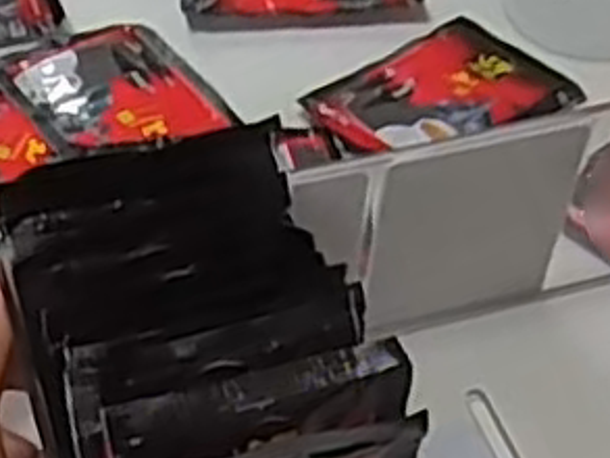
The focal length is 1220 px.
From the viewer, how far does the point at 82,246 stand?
0.936 ft

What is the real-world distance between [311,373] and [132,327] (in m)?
0.043

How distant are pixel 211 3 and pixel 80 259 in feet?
0.804

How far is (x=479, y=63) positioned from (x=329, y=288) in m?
0.230

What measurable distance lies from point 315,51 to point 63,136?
11.1 centimetres

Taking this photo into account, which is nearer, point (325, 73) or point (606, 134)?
point (606, 134)

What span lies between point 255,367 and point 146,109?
0.205 meters

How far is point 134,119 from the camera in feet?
1.470

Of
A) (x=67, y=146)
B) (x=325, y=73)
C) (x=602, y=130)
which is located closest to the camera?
(x=602, y=130)

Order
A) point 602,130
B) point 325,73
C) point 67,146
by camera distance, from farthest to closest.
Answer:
point 325,73
point 67,146
point 602,130

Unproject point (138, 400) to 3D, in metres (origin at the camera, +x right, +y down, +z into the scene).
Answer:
(-0.035, 0.036, 0.252)

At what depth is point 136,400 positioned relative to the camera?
9.92 inches

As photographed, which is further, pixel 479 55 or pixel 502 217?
pixel 479 55

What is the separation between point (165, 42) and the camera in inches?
19.04

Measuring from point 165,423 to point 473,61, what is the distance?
27.9cm

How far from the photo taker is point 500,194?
0.397 m

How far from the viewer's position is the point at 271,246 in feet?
0.951

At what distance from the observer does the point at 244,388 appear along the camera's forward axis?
25.9 cm

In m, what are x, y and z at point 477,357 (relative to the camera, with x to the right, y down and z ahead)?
(0.055, 0.041, 0.388)

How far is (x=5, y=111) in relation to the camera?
45.1cm

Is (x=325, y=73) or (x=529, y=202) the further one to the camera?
(x=325, y=73)

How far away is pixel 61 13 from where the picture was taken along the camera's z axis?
0.492 metres

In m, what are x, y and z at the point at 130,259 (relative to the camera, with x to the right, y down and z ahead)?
(-0.041, 0.007, 0.286)
